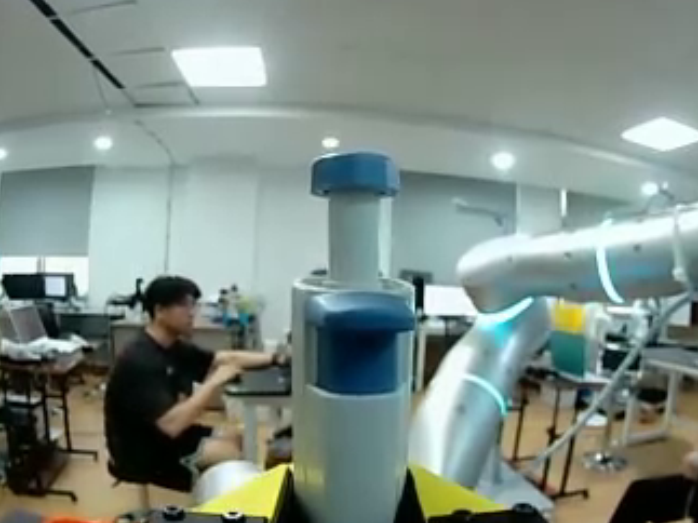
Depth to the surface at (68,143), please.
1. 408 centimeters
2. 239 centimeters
1

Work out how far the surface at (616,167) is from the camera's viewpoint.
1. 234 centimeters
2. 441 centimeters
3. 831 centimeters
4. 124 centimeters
2

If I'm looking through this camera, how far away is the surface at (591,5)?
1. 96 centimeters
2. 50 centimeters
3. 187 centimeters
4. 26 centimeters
3

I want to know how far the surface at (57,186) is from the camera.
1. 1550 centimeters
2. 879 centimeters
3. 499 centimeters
3

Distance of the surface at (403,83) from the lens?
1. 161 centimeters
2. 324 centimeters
2

